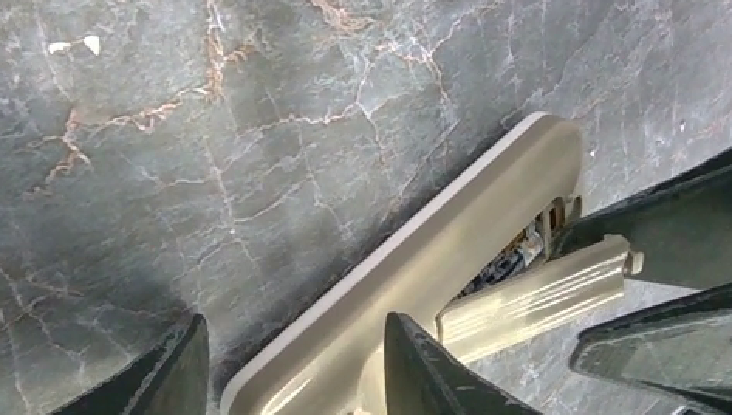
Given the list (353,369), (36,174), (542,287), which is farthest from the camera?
(542,287)

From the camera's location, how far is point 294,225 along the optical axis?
0.521ft

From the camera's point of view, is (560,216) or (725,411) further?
(560,216)

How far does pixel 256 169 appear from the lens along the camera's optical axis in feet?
0.476

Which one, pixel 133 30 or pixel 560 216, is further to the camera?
pixel 560 216

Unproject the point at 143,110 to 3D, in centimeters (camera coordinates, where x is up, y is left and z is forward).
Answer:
(1.8, 4.2, 12.2)

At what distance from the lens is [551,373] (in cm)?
29.4

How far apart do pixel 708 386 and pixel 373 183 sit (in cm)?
9.5

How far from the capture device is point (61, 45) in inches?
4.24

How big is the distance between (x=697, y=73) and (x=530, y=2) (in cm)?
13.1

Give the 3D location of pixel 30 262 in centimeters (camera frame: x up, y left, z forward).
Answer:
(-1.0, 6.1, 11.5)

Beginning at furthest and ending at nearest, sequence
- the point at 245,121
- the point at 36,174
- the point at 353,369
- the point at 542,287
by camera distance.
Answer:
the point at 542,287, the point at 353,369, the point at 245,121, the point at 36,174

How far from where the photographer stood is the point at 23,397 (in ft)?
0.402

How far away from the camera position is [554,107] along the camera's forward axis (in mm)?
220

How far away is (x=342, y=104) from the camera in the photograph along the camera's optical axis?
0.157 meters

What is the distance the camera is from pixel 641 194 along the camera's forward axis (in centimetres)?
19.4

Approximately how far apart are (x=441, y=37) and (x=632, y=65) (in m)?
0.105

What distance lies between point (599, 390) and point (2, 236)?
1.003 ft

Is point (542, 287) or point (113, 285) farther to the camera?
point (542, 287)

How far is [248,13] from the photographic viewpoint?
0.131 metres

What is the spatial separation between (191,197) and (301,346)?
0.045 meters

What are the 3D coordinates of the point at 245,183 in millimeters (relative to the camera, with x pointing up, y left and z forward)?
(5, 27, 144)

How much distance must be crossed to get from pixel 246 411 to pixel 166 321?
0.029 metres
